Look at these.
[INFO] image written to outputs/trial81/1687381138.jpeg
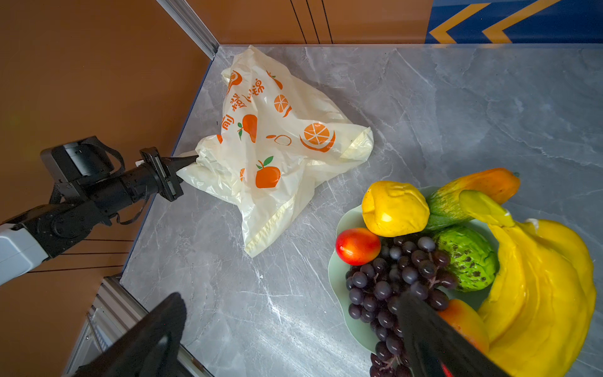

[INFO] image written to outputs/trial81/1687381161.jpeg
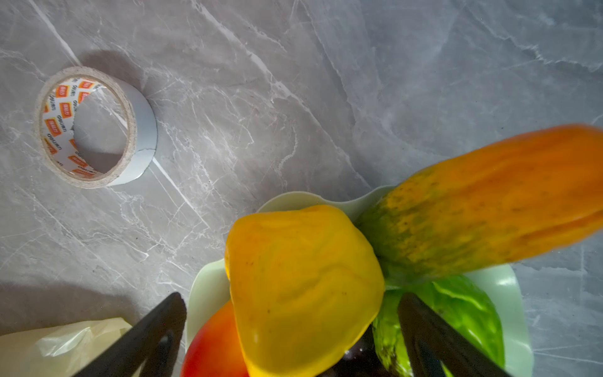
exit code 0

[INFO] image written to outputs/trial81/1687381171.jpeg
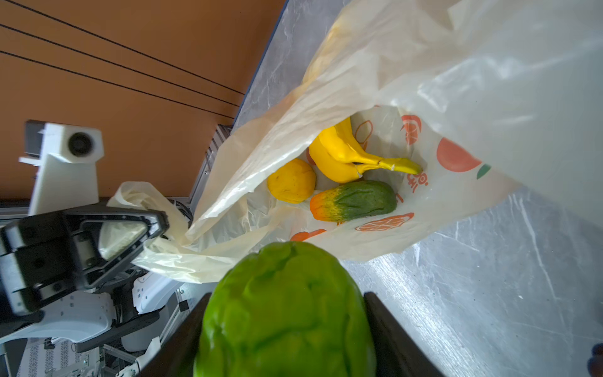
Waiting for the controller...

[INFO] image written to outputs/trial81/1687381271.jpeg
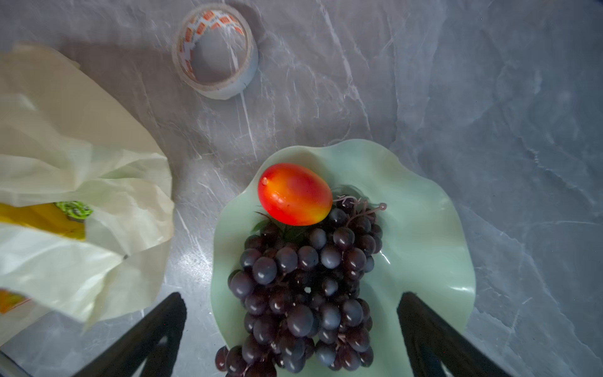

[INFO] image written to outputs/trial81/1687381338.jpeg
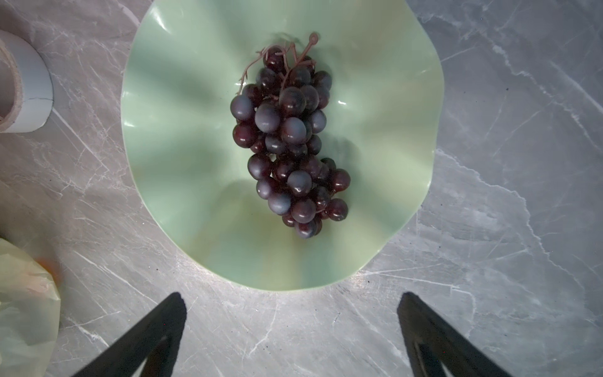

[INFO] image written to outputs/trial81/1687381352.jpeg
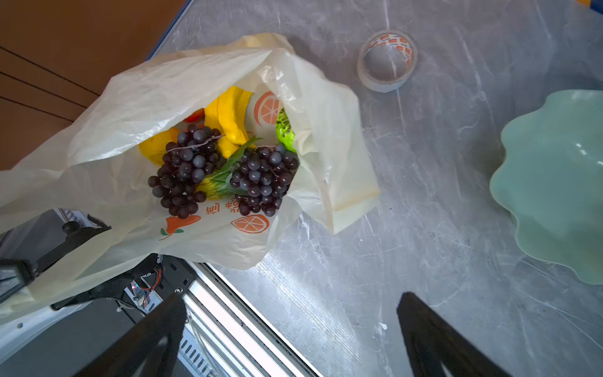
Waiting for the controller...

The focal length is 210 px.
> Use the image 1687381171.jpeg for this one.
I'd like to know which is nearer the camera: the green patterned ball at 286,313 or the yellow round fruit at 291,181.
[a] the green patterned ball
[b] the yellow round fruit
a
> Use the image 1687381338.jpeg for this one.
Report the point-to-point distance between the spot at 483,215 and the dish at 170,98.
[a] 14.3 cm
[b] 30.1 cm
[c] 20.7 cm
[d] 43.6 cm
b
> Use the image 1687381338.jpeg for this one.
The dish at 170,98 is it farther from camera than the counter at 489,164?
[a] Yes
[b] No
b
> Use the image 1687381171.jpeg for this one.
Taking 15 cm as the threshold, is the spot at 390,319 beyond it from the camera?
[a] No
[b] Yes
a
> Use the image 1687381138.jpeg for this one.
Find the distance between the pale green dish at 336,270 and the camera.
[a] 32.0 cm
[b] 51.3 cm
a
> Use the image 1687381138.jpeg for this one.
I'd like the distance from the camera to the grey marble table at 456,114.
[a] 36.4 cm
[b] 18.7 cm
a
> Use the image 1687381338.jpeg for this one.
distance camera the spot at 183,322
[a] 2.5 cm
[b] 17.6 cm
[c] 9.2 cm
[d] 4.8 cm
c
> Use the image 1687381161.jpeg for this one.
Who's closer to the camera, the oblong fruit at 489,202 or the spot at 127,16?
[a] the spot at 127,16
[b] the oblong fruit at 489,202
b
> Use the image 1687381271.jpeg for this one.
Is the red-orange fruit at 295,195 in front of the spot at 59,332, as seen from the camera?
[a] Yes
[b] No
a
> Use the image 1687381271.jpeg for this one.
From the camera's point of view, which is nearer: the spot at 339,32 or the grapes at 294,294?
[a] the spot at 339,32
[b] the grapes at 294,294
b
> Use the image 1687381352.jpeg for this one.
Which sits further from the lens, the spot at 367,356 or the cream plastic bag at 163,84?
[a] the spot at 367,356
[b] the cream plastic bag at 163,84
a
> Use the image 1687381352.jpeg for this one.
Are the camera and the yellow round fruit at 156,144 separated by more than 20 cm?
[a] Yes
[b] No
a
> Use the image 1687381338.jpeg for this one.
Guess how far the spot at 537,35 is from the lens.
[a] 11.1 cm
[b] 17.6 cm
b
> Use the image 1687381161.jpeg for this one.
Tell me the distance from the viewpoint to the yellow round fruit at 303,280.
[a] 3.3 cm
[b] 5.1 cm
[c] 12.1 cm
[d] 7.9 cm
d
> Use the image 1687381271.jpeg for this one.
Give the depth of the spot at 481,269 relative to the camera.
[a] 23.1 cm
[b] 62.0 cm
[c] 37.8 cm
a
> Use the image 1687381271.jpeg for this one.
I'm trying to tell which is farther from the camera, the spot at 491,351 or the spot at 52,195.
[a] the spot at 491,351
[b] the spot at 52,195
a
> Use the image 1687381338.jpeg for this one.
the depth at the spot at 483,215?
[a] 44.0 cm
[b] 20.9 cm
b
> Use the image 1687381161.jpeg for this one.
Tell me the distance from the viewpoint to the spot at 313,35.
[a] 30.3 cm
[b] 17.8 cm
b
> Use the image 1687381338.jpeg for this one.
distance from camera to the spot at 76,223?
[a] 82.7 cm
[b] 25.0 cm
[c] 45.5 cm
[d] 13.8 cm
b
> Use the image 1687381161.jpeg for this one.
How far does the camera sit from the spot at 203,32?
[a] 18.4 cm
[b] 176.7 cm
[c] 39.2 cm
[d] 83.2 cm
a
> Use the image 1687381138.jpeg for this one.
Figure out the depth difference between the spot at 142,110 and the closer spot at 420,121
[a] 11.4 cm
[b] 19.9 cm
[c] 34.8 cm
b
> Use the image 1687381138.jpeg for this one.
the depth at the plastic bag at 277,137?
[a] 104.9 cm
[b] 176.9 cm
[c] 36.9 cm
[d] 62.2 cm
c
